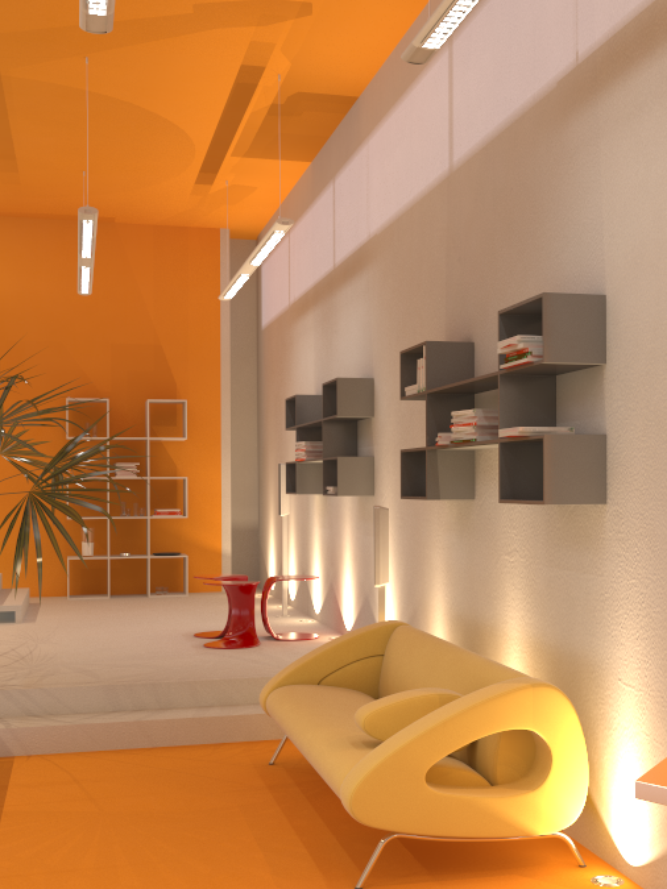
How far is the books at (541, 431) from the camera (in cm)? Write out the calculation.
Endpoints: (498, 432), (574, 429)
Physical size ≈ 29.7 cm
Size in the image = sqrt((574 - 498)^2 + (432 - 429)^2) = 76 px
Focal length ≈ 1170 px
Distance = focal length * physical size / size in the image = 1170 * 29.7 / 76 = 457.2 cm
